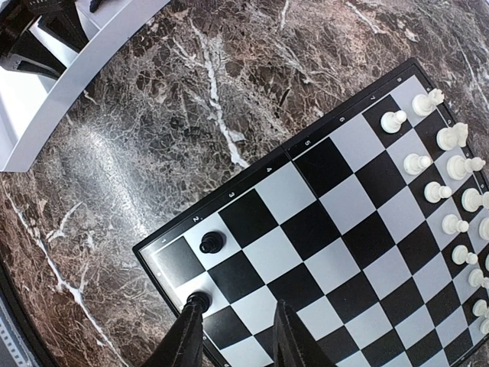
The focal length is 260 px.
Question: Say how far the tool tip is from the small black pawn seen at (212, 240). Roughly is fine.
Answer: 9 cm.

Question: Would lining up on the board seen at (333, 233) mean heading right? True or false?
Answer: True.

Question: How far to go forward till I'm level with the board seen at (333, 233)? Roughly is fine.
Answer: 8 cm.

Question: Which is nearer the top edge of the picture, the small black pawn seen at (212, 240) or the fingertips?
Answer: The small black pawn seen at (212, 240).

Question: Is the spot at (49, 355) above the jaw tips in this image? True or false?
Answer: False.

